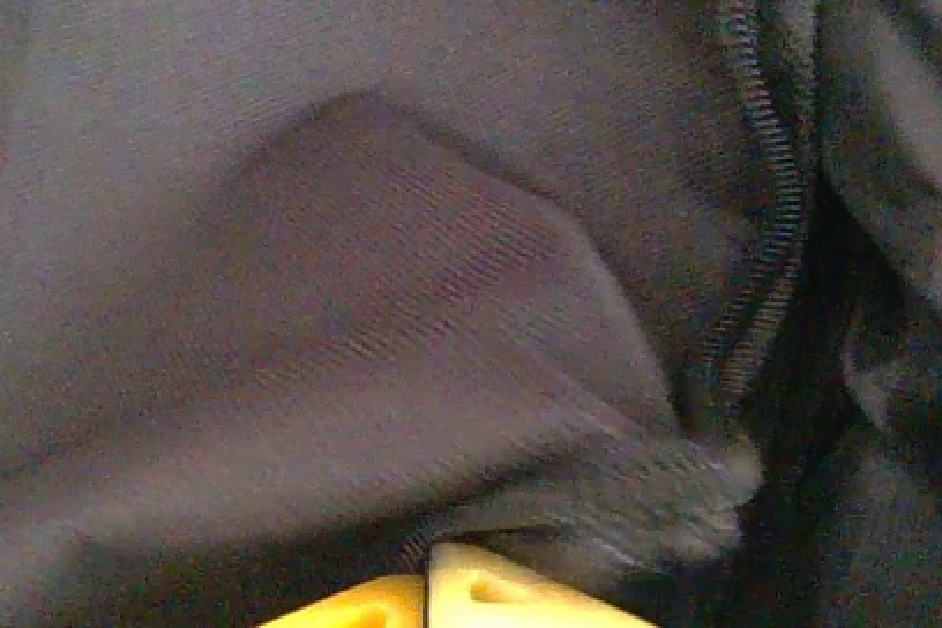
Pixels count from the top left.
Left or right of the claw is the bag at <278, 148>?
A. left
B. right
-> A
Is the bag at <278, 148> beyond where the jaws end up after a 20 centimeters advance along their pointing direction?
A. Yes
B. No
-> B
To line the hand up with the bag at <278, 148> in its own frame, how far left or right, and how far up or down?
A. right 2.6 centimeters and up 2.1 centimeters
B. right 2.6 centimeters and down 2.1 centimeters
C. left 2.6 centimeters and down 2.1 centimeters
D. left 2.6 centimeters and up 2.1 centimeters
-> D
